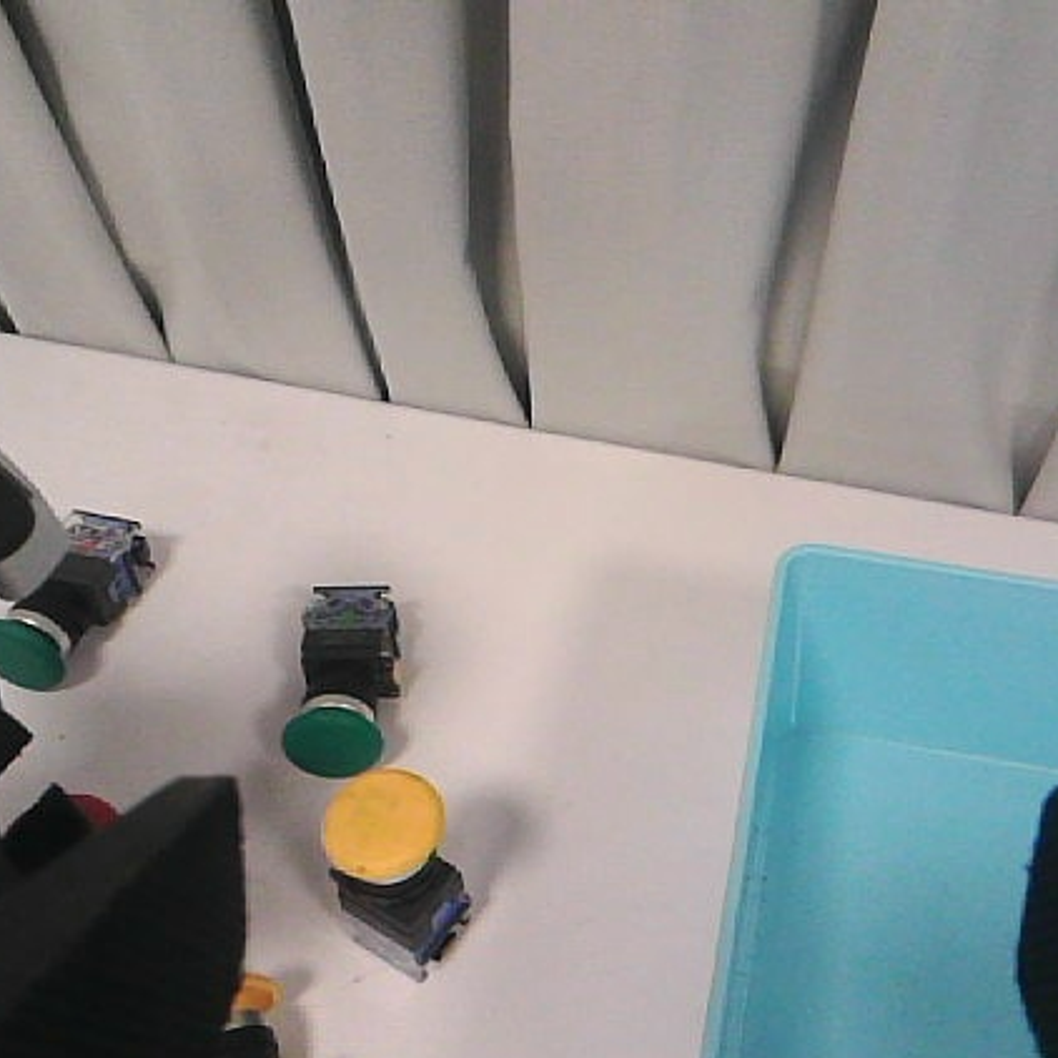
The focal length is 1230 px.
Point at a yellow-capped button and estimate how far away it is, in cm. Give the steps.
Pixel: (387, 816)
Endpoints: (324, 826), (442, 826)
Apparent size = 442 - 324 = 118 px
True size: about 3.7 cm
Depth = focal length * true size / apparent size = 1230 * 3.7 / 118 = 38.6 cm
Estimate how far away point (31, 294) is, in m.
0.64
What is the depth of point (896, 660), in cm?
46.9
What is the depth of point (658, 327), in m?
0.55
